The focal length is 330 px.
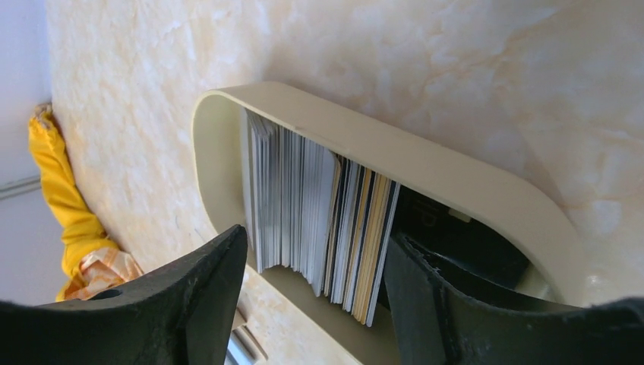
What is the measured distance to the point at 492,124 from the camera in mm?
120

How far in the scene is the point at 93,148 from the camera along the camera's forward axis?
527mm

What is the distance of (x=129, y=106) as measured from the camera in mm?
355

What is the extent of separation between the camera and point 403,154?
11.5 cm

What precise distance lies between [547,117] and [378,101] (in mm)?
66

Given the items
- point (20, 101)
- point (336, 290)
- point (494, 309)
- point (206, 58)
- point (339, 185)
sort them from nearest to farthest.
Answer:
point (494, 309)
point (339, 185)
point (336, 290)
point (206, 58)
point (20, 101)

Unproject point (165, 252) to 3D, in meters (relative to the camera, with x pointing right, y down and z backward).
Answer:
(-0.219, 0.094, -0.456)

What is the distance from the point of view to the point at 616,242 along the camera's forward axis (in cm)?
10.7

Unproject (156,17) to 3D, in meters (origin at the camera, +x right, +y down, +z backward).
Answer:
(-0.130, -0.130, -0.253)

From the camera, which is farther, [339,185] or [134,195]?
[134,195]

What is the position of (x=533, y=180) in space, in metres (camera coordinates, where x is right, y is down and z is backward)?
(0.076, -0.002, -0.117)

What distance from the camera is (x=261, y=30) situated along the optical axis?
182 mm

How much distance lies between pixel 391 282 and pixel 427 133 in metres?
0.063

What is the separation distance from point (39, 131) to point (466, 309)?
2.690ft

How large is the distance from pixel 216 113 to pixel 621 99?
16.9 centimetres

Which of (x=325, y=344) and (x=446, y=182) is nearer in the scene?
(x=446, y=182)

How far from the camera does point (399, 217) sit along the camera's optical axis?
142 millimetres

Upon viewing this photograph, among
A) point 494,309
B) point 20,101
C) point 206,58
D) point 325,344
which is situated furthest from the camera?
point 20,101

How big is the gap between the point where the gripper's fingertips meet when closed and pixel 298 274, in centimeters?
4.8

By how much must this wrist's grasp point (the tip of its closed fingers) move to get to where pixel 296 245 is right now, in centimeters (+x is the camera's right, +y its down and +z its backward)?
(-0.9, 1.1, -2.1)

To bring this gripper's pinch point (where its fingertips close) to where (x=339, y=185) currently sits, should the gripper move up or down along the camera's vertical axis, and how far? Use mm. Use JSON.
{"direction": "up", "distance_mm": 20}

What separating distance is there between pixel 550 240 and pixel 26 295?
3.668 feet

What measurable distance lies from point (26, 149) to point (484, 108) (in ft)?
3.122

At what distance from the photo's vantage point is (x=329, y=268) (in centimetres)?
16.1

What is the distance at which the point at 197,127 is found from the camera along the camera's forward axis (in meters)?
0.181

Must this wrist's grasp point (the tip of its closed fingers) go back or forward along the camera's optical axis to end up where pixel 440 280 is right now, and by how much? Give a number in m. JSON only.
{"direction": "back", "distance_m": 0.065}
